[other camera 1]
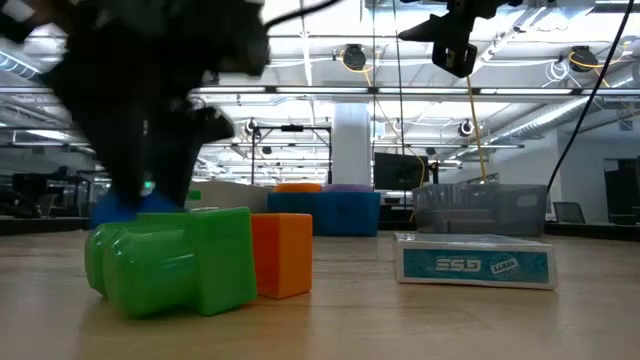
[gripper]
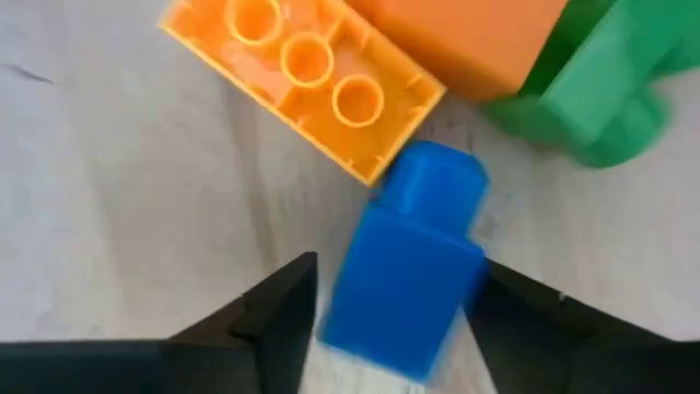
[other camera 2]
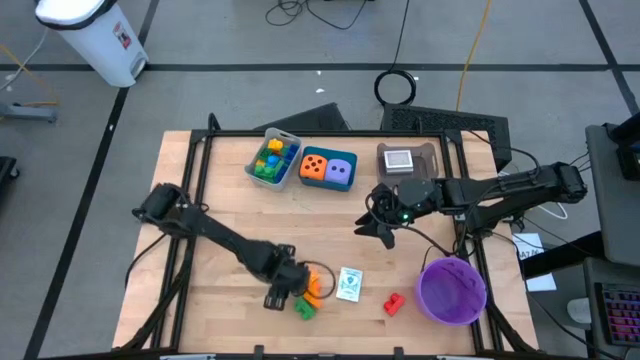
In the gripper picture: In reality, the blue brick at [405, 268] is 0.031m wide.
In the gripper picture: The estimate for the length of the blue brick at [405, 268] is 0.056m.
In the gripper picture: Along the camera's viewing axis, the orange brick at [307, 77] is 0.086m out.
